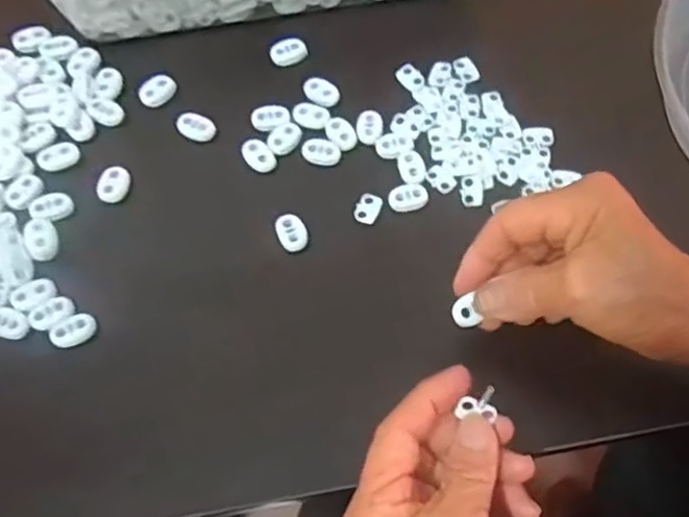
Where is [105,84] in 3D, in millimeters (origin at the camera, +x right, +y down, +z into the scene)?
(-137, -100, 452)

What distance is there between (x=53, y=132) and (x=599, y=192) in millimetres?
324

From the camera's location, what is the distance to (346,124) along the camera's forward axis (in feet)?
1.361

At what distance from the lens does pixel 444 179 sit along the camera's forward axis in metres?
0.390

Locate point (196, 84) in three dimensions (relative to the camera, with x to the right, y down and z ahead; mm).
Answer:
(-84, -103, 448)

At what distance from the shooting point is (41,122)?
438 millimetres

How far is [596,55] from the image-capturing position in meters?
0.454

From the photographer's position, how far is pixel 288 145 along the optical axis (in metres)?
0.415

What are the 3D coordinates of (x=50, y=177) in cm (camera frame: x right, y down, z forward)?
(-16.2, -4.1, 42.5)

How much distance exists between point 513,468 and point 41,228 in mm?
288

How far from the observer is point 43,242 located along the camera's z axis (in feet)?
1.295

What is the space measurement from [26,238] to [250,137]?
0.437 feet

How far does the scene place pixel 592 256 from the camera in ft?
0.849

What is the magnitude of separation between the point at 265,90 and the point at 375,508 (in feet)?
0.923

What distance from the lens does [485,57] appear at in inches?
17.99

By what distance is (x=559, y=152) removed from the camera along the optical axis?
1.490ft
